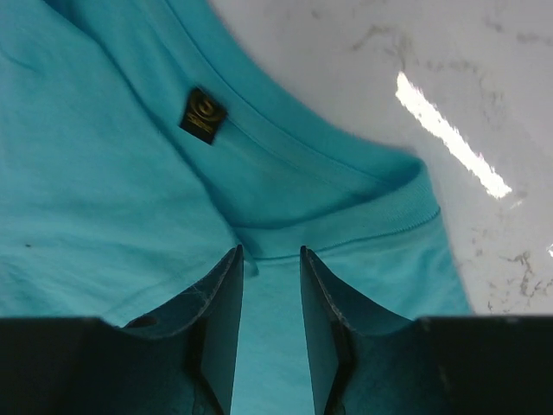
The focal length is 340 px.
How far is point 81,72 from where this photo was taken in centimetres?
13.6

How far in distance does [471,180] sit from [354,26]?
0.239ft

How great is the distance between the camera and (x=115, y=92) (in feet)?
0.452

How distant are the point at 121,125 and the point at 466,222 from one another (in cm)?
15.1

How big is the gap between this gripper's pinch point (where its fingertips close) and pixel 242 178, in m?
0.036

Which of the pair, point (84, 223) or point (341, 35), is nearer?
point (341, 35)

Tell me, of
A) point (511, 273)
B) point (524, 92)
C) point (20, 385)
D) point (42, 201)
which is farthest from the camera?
point (42, 201)

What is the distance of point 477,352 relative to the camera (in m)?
0.031

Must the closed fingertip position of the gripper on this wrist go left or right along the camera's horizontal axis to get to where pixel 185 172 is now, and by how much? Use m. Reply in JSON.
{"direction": "left", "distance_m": 0.038}

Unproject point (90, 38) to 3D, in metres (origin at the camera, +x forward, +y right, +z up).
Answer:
(0.131, -0.072, 0.066)

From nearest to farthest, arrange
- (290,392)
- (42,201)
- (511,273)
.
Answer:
1. (511,273)
2. (42,201)
3. (290,392)

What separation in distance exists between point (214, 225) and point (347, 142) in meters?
0.071

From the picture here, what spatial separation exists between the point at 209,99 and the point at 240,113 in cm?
1.3

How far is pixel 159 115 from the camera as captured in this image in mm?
140

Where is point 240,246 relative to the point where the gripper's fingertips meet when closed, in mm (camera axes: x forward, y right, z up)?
(5, -14, 3)

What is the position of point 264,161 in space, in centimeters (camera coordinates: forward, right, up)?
(14.3, -0.4, 2.0)

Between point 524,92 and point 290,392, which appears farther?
point 290,392

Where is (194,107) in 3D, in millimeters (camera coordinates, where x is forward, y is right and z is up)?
(131, -31, 39)

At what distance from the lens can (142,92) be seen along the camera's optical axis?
137 mm

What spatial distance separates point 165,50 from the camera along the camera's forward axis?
0.421ft

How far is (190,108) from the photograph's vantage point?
0.131 m

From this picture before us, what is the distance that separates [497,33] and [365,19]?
4.2 centimetres

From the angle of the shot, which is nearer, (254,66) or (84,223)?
(254,66)

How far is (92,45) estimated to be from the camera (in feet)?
0.429

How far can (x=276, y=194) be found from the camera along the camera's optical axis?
15.0 cm

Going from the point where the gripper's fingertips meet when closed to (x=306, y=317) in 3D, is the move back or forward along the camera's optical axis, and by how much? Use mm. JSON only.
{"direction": "back", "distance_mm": 26}

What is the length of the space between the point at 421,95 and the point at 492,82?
0.023 meters
